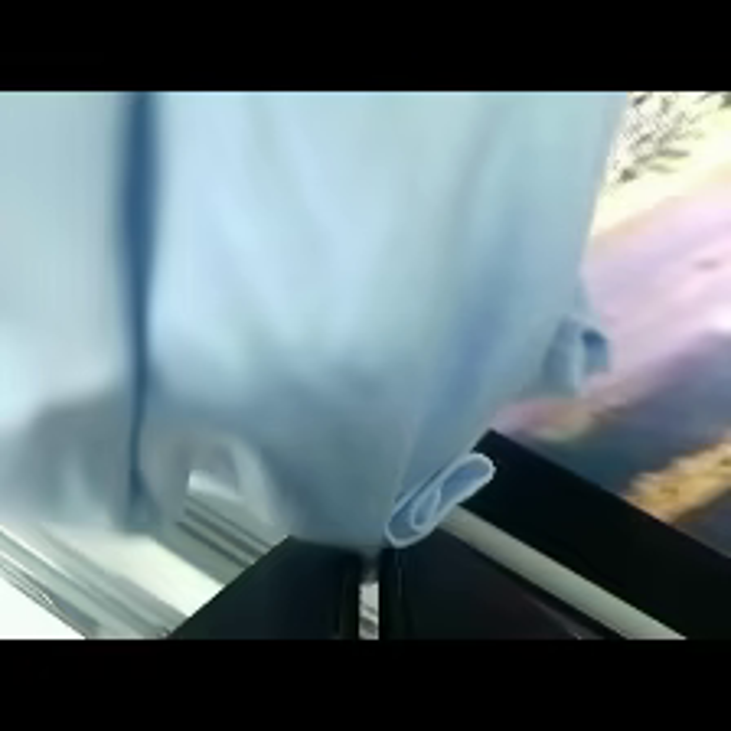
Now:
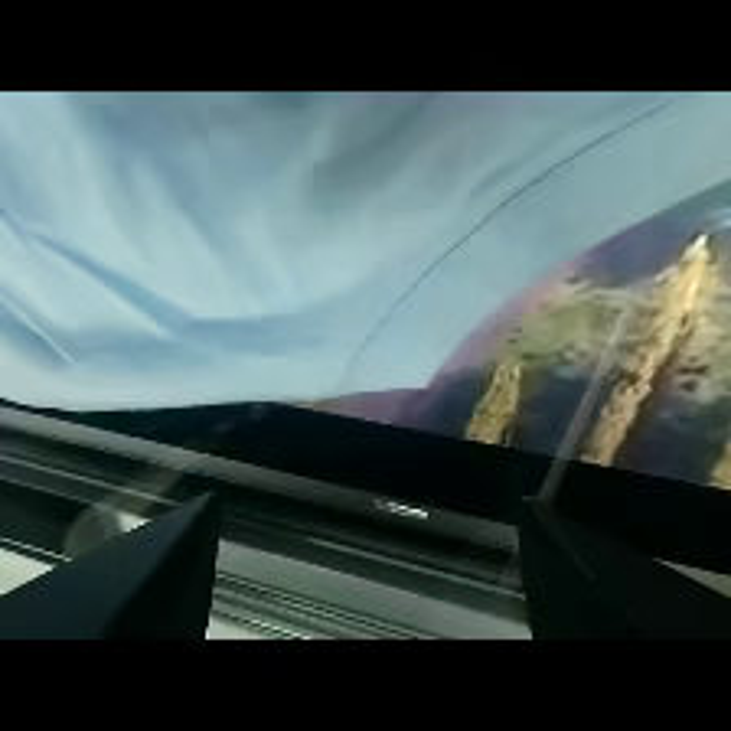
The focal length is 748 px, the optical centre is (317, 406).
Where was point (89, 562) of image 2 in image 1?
on the gripper
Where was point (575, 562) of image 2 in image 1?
on the gripper
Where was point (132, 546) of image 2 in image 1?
on the gripper
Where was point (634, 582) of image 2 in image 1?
on the gripper
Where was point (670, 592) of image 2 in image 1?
on the gripper
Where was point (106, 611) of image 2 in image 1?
on the gripper
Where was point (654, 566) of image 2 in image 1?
on the gripper
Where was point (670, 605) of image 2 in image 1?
on the gripper
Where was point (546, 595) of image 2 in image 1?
on the gripper
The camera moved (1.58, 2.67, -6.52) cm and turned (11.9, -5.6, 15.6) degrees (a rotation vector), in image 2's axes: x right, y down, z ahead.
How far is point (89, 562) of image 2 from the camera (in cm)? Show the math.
Match in image 1: it moves with the camera, so can't triangulate
Depth by eye ≈ 12.1 cm
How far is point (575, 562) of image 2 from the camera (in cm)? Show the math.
Match in image 1: it moves with the camera, so can't triangulate
Depth by eye ≈ 13.3 cm
